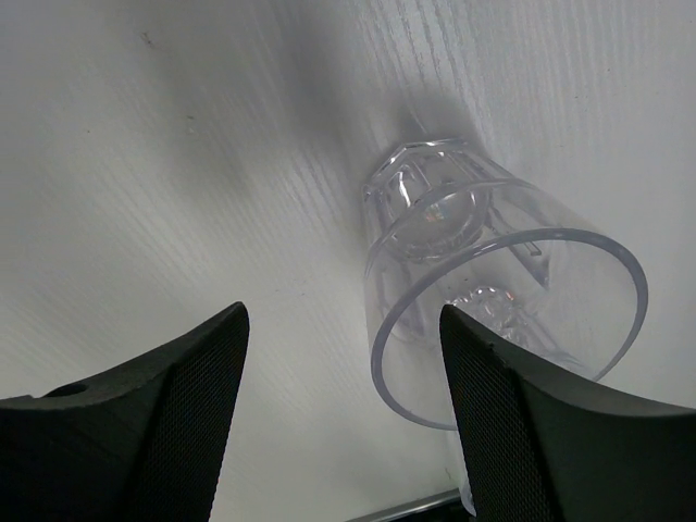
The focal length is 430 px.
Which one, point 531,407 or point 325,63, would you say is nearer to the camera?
point 531,407

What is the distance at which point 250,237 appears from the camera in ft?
0.642

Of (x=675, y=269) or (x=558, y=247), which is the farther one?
(x=675, y=269)

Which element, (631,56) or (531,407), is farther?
(631,56)

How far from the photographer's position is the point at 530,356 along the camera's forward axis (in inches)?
3.86

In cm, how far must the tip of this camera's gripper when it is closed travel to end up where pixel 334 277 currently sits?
6.7

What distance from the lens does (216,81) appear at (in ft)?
0.510

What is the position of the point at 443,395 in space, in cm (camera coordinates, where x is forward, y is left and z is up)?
(28.6, -6.3, -9.1)

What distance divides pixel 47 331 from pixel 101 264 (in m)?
0.054

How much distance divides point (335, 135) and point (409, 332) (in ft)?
0.407

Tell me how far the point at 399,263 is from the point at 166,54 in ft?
0.425

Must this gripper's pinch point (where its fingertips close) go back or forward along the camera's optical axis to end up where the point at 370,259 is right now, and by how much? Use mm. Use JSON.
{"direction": "forward", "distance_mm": 54}

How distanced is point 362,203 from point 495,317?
4.41 inches

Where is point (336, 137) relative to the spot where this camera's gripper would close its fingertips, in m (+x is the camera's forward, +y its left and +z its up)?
(0.024, 0.003, 0.068)

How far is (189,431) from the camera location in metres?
0.095

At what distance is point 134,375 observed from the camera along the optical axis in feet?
0.275

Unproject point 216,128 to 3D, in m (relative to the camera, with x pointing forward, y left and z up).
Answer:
(0.166, 0.052, 0.051)

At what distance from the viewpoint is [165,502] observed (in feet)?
0.275

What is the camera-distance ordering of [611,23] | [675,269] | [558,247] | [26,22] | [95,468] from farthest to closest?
[675,269] > [558,247] > [611,23] > [26,22] > [95,468]

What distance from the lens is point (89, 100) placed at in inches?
6.05

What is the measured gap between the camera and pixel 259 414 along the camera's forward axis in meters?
0.273

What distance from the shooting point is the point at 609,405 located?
6.5 centimetres

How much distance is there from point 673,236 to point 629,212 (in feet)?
0.124

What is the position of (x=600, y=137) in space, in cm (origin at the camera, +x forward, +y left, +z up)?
(18.9, -11.2, 5.5)

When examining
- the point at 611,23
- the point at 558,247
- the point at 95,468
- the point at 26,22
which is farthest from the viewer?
the point at 558,247

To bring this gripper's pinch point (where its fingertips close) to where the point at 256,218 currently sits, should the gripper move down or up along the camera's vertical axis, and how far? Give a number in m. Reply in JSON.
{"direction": "up", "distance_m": 0.037}

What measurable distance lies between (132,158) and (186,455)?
12.3cm
